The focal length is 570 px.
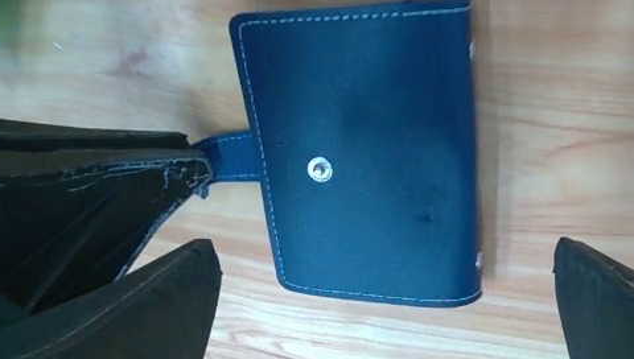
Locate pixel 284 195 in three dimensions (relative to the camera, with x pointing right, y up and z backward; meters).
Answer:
(-0.011, -0.006, -0.207)

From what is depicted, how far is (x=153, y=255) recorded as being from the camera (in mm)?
277

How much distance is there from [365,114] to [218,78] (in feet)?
0.22

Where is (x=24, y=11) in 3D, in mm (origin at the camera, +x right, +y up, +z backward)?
(-120, 70, -250)

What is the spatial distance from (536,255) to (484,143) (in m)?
0.04

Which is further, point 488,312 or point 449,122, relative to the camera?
point 488,312

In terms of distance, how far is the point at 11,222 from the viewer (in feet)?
0.56

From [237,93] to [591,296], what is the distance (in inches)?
5.89

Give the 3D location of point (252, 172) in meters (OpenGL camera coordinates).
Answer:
(-0.024, 0.003, -0.226)

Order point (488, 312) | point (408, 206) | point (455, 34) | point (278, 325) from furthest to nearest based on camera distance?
point (278, 325) > point (488, 312) > point (408, 206) > point (455, 34)

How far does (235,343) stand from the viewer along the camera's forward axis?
0.28 metres

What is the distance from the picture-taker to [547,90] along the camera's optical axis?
0.560ft

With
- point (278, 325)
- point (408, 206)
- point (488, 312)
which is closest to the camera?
point (408, 206)

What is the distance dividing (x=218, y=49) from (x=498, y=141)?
10.8 cm

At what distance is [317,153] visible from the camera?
0.20m

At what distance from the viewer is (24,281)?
178 millimetres

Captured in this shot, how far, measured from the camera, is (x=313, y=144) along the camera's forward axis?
196 millimetres

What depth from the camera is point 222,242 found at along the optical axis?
0.836 feet

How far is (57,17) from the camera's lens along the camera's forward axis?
0.24 metres

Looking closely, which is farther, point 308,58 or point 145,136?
point 145,136

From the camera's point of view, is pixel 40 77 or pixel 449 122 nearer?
pixel 449 122

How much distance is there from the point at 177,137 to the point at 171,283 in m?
0.11

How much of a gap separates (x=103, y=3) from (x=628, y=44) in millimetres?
191
